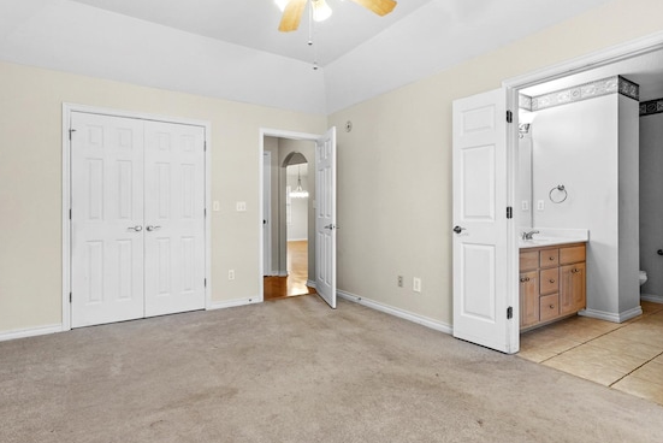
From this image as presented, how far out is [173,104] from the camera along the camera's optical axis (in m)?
3.89

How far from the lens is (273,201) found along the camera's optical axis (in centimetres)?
621

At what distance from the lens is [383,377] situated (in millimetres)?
2443

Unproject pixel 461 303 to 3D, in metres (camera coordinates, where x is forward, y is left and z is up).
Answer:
(3.15, -1.12, -0.71)

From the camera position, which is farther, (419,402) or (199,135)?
(199,135)

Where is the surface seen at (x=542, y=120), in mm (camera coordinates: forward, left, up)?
(4440, -2572, 1231)

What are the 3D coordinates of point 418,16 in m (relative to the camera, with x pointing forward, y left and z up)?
(3.09, -0.74, 1.77)

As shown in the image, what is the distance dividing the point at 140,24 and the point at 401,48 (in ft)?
8.01

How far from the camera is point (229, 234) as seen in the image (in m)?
4.26

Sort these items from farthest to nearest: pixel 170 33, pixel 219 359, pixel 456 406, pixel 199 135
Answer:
pixel 199 135
pixel 170 33
pixel 219 359
pixel 456 406

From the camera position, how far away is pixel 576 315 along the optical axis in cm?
402

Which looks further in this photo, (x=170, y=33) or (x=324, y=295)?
(x=324, y=295)

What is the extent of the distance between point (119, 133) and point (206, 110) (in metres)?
0.94

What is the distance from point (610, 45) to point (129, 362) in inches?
155

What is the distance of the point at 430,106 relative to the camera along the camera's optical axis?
349 cm

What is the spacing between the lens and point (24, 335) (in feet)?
10.4

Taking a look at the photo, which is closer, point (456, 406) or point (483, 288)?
point (456, 406)

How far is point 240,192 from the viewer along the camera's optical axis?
14.2 feet

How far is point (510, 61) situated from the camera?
2.83 meters

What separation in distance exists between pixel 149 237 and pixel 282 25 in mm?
2601

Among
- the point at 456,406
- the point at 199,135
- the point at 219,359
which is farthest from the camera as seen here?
the point at 199,135

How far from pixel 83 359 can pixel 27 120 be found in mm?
2175

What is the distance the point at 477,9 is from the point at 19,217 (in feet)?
13.8
